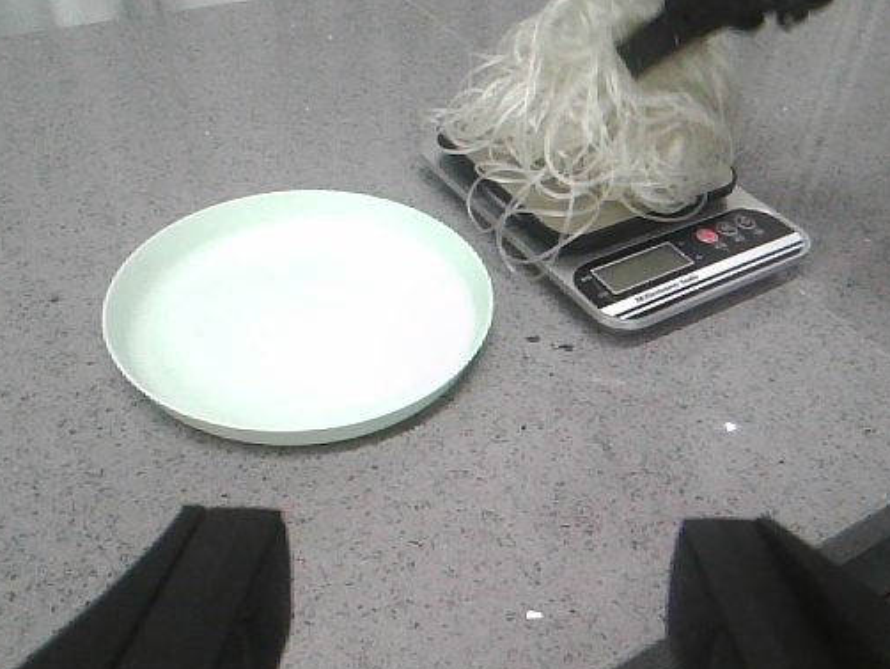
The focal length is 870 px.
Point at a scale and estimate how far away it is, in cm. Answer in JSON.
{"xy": [639, 270], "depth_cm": 45.0}
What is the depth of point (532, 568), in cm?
33.9
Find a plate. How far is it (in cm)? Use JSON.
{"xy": [304, 314], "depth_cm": 43.1}
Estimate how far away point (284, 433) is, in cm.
35.7
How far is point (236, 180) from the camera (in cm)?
53.1
